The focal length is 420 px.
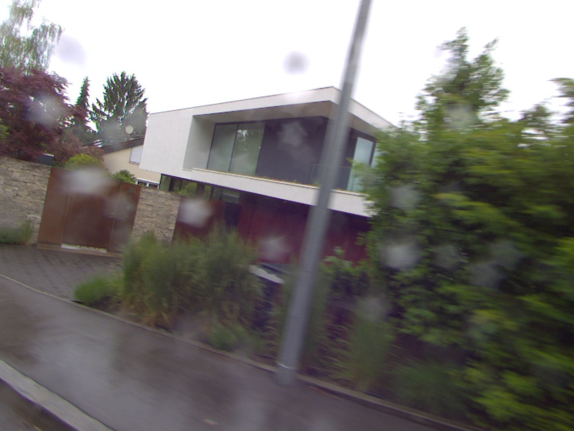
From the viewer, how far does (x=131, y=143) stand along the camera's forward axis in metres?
38.3

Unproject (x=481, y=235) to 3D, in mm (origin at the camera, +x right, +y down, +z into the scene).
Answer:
(1624, 161, 3511)

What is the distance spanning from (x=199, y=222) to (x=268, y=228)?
244cm

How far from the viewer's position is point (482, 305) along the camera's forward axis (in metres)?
3.36

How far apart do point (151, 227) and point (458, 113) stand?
11.4 meters

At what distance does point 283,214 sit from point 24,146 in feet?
23.7

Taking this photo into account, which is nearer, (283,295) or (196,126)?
(283,295)

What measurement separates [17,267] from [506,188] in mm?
7918

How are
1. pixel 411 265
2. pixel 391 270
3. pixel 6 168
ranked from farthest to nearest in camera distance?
pixel 6 168 > pixel 391 270 > pixel 411 265

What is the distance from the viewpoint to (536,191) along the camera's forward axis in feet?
10.1

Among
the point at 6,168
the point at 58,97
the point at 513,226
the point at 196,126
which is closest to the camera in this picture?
the point at 513,226

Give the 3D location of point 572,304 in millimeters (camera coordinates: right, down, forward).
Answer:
(1842, 555, 2710)

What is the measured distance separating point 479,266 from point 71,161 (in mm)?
28836

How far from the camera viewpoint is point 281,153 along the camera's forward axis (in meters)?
16.8

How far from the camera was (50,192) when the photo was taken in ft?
37.6

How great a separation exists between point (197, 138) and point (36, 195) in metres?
11.3

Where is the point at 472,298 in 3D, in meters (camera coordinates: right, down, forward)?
(1.39, 0.60, 3.15)

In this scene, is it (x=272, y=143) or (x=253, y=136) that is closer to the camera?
(x=272, y=143)

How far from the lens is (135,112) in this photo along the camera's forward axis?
55157mm

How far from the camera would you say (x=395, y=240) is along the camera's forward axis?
5.03 meters

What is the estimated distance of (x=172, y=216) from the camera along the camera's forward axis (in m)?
13.5

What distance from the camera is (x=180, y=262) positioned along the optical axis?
4964 millimetres

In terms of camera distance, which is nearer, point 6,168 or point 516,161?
point 516,161
